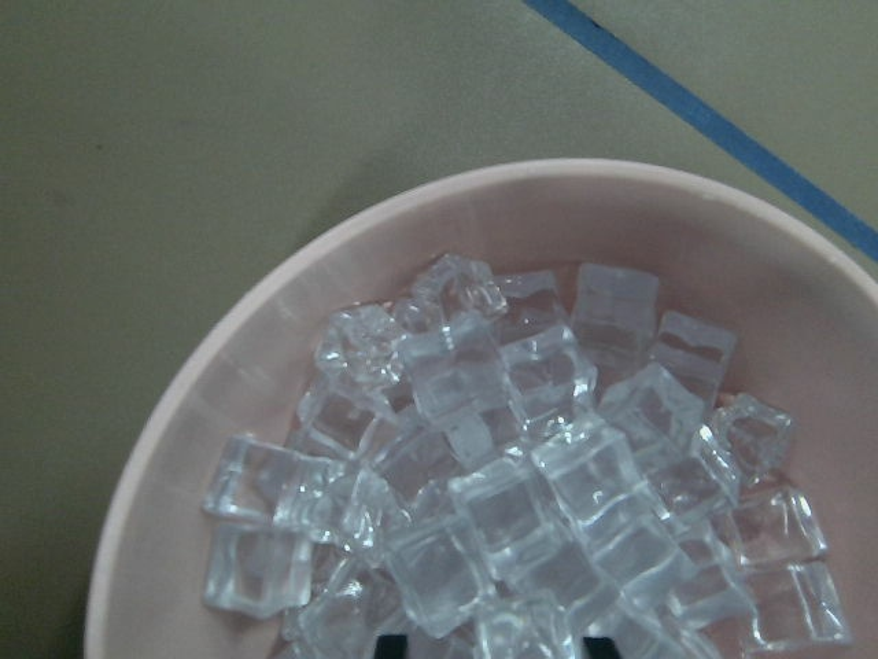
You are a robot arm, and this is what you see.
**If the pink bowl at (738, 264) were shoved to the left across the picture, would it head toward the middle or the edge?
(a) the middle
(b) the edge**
(a)

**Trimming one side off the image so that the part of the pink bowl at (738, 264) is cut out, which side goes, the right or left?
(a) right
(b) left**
(a)

